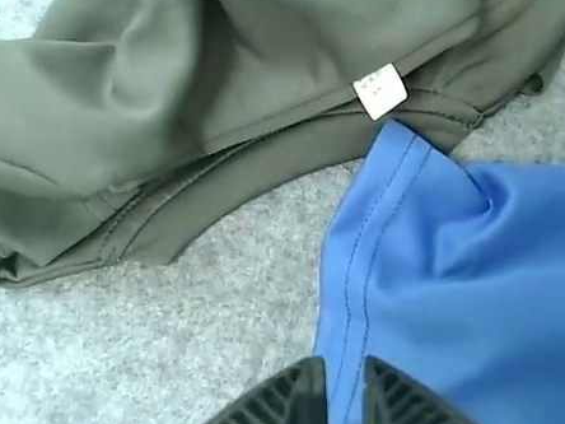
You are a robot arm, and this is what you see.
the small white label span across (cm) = 1.4
